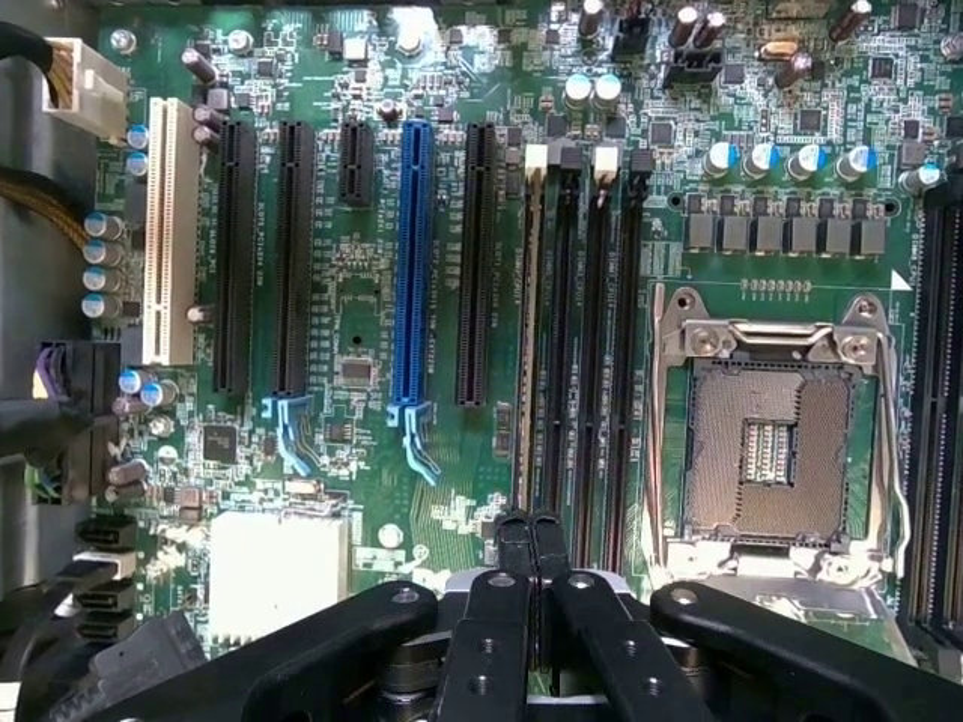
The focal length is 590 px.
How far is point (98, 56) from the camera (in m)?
0.188
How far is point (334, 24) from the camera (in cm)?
19.7
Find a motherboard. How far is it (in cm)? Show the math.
Pixel: (446, 266)
Edges: (93, 324), (916, 329)
Span in pixels = √((916 - 93)² + (329 - 324)²) = 823 px
Real span ≈ 27.3 cm
Distance = focal length · real span / span in pixels = 590 · 27.3 / 823 = 19.6 cm
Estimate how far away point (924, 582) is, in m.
0.183
